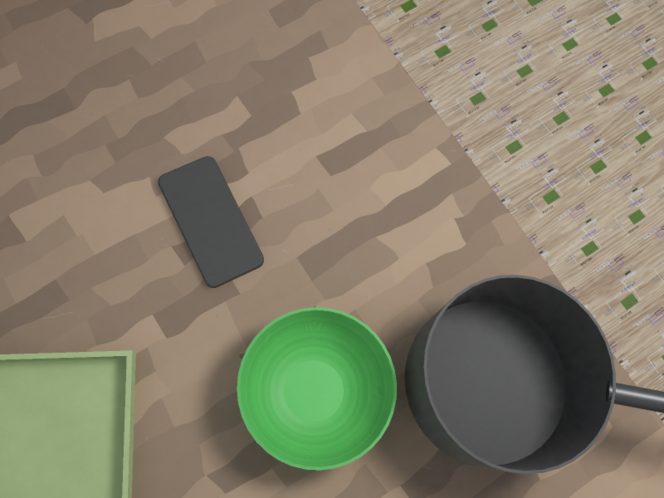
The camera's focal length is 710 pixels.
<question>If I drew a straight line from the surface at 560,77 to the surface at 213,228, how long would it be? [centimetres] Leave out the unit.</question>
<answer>140.8</answer>
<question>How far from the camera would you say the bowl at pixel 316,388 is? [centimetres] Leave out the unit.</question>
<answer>80.7</answer>
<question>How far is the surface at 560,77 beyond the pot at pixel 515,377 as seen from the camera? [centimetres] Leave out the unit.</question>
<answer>110.8</answer>
